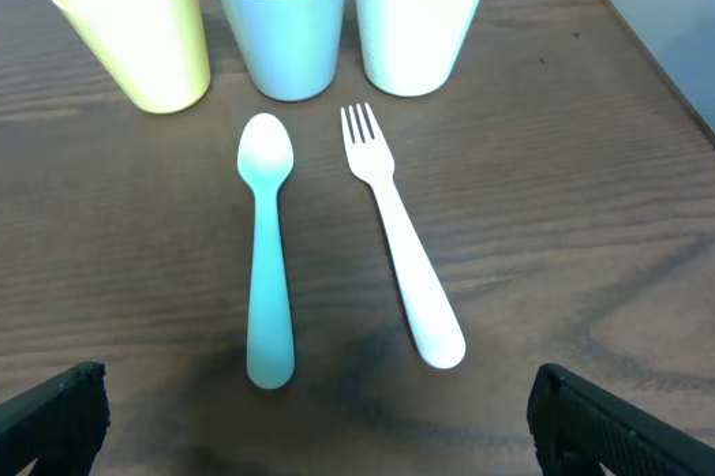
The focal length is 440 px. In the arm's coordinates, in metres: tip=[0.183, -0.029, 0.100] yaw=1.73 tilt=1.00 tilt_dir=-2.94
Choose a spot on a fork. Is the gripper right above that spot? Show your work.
Fork: at (437, 333)
Going straight down, the gripper lands at: (326, 442)
Error right in the picture ≈ 0.053 m
Error up in the picture ≈ 0.044 m
Picture right, in the arm's axes = (cos(yaw), sin(yaw)) = (cos(1.73), sin(1.73)) = (-0.159, 0.987)
Picture up, in the arm's axes = (-sin(yaw), cos(yaw)) = (-0.987, -0.159)
Move = error right × picture right + error up × picture up = 0.053 × (-0.159, 0.987) + 0.044 × (-0.987, -0.159) = (-0.052, 0.045) m
Target = tip + move = (0.183, -0.029) + (-0.052, 0.045) = (0.131, 0.016) m
Distance to move = √((-0.052)² + 0.045²) = 0.069 m
Lined up (within 0.02 m)? 0.069 ≥ 0.02, so no
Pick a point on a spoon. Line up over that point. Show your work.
Spoon: at (264, 161)
Going straight down, the gripper lands at: (326, 442)
Error right in the picture ≈ -0.035 m
Error up in the picture ≈ 0.148 m
Picture right, in the arm's axes = (cos(yaw), sin(yaw)) = (cos(1.73), sin(1.73)) = (-0.159, 0.987)
Picture up, in the arm's axes = (-sin(yaw), cos(yaw)) = (-0.987, -0.159)
Move = error right × picture right + error up × picture up = -0.035 × (-0.159, 0.987) + 0.148 × (-0.987, -0.159) = (-0.141, -0.058) m
Target = tip + move = (0.183, -0.029) + (-0.141, -0.058) = (0.042, -0.087) m
Distance to move = √((-0.141)² + (-0.058)²) = 0.152 m
Already lined up (within 0.02 m)? 0.152 ≥ 0.02, so no
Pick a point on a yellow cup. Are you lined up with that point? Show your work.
Yellow cup: at (137, 21)
Going straight down, the gripper lands at: (326, 442)
Error right in the picture ≈ -0.093 m
Error up in the picture ≈ 0.189 m
Picture right, in the arm's axes = (cos(yaw), sin(yaw)) = (cos(1.73), sin(1.73)) = (-0.159, 0.987)
Picture up, in the arm's axes = (-sin(yaw), cos(yaw)) = (-0.987, -0.159)
Move = error right × picture right + error up × picture up = -0.093 × (-0.159, 0.987) + 0.189 × (-0.987, -0.159) = (-0.172, -0.122) m
Target = tip + move = (0.183, -0.029) + (-0.172, -0.122) = (0.011, -0.151) m
Distance to move = √((-0.172)² + (-0.122)²) = 0.211 m
Lined up (within 0.02 m)? 0.211 ≥ 0.02, so no
